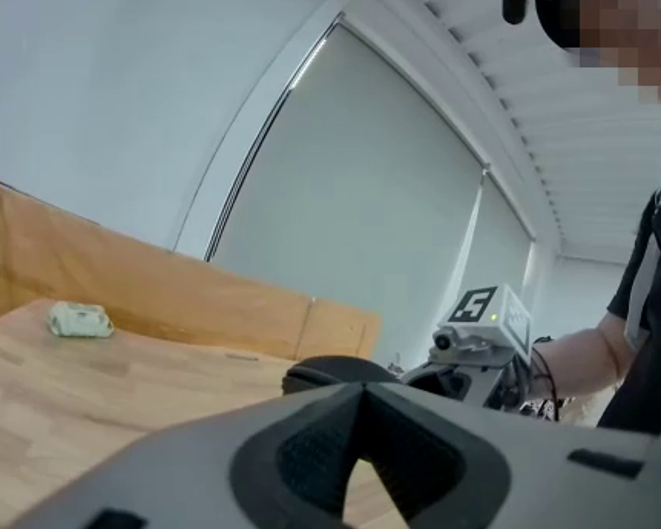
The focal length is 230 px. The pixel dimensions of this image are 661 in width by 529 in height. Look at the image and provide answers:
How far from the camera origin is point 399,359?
1.447 meters

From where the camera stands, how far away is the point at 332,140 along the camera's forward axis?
1.110m

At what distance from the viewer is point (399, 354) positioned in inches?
56.85

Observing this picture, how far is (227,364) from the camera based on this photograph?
65.4 cm

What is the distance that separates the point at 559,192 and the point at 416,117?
214.5cm

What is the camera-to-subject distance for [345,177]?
1163 millimetres

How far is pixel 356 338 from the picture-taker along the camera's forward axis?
1.072 meters

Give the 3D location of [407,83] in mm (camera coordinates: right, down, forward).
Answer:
(505, -1293, 1333)

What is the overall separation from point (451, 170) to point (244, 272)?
1.650m

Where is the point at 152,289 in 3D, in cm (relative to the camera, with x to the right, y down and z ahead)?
(-55.1, 7.1, 63.1)

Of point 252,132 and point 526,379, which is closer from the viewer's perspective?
point 526,379

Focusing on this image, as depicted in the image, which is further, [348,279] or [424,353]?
[424,353]

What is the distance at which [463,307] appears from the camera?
0.752 feet

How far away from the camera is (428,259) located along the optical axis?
151.6cm

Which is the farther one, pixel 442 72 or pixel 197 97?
pixel 442 72

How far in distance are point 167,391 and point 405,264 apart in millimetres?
1325

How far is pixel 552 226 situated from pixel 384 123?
10.020 feet
